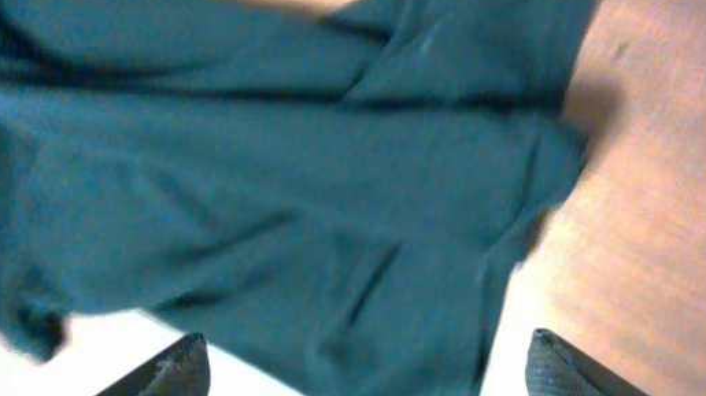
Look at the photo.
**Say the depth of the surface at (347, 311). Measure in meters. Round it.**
Depth: 0.28m.

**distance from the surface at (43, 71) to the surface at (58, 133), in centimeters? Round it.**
They're about 5cm apart.

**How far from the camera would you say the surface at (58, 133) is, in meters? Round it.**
0.34m or so.

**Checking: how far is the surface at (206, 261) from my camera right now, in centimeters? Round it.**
It's roughly 31cm from the lens.

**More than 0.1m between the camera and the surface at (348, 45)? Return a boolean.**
true

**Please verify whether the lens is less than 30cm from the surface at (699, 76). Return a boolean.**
true

